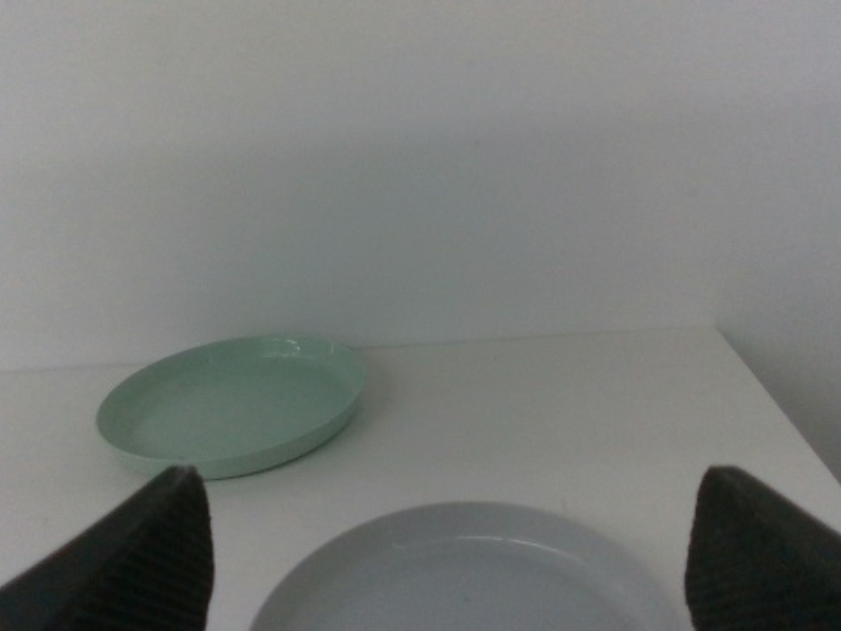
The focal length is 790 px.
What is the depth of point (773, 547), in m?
0.09
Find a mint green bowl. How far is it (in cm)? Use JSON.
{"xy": [246, 400], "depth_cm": 58.2}
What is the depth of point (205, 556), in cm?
11.5
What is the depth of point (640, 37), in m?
0.56
